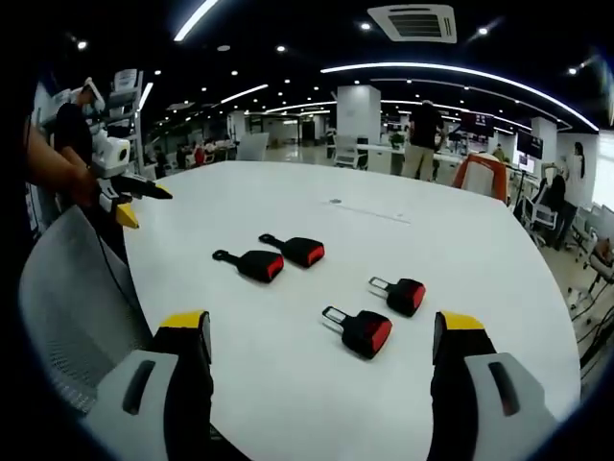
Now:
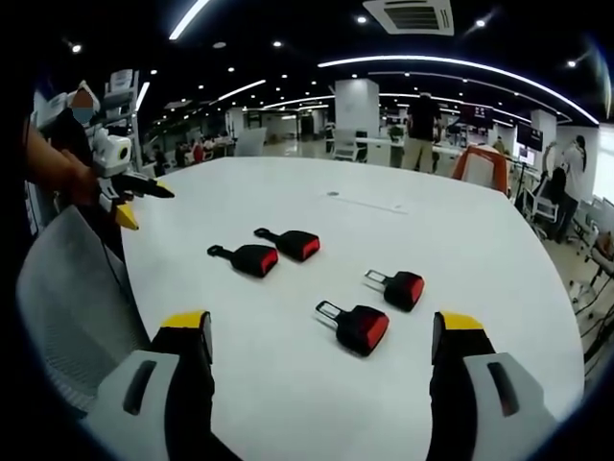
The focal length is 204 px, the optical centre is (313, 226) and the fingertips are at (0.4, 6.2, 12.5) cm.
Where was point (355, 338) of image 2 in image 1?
[360, 341]
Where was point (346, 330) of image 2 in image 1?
[352, 334]
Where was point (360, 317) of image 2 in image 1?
[364, 322]
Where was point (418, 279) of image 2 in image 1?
[420, 287]
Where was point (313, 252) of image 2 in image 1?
[318, 258]
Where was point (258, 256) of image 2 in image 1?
[264, 262]
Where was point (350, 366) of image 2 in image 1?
[354, 369]
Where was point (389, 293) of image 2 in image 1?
[391, 299]
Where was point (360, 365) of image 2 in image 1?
[363, 368]
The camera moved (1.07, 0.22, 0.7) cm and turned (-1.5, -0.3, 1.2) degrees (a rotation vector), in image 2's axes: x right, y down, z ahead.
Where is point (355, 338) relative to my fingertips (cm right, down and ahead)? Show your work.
Same point in image 1: (360, 341)
Lens distortion: too large to triangulate
Estimated depth ≈ 18.7 cm
Right of the camera ≈ 4.4 cm
Down from the camera ≈ 11.8 cm
Offset = (right, down, depth) − fingertips = (4.4, 11.8, 18.7) − (0.4, 6.2, 12.5) = (4.0, 5.6, 6.2) cm
Between the fingers? no
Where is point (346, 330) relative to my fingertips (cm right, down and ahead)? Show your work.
Same point in image 1: (352, 334)
Lens distortion: too large to triangulate
Estimated depth ≈ 19.6 cm
Right of the camera ≈ 3.6 cm
Down from the camera ≈ 11.3 cm
Offset = (right, down, depth) − fingertips = (3.6, 11.3, 19.6) − (0.4, 6.2, 12.5) = (3.2, 5.1, 7.1) cm
Between the fingers? no
